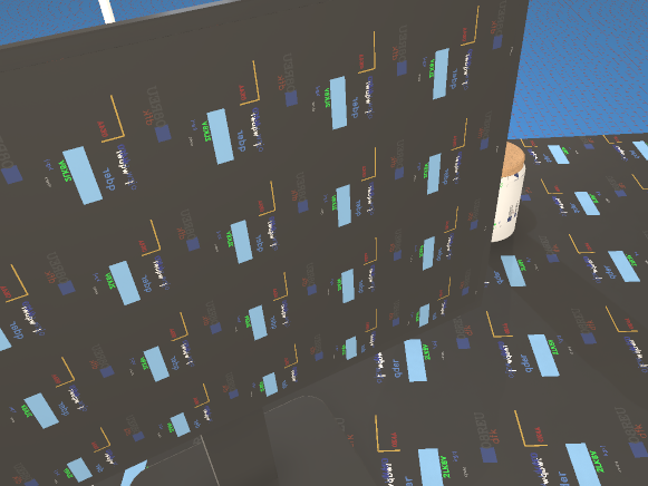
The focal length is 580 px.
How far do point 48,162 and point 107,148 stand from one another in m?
0.029

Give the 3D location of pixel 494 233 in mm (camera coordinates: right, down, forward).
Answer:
(247, -13, 835)

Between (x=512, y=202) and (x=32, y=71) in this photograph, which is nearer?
(x=32, y=71)

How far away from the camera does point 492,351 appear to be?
69.2 centimetres

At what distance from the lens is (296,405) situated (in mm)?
639

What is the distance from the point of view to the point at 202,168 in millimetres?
338

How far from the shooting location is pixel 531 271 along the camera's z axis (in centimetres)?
79.9

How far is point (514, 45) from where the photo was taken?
399 millimetres

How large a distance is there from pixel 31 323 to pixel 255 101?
0.182m

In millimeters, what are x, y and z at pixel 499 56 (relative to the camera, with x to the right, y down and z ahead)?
(119, -127, 398)

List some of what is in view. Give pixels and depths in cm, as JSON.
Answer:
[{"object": "monitor", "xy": [191, 258], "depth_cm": 36.8}]

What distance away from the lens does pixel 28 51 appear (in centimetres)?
26.8

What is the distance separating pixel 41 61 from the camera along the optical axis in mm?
272

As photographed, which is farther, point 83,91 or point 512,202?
point 512,202

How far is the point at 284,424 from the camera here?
621 millimetres

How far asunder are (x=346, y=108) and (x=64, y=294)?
20.1 centimetres

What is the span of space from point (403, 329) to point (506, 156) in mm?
385
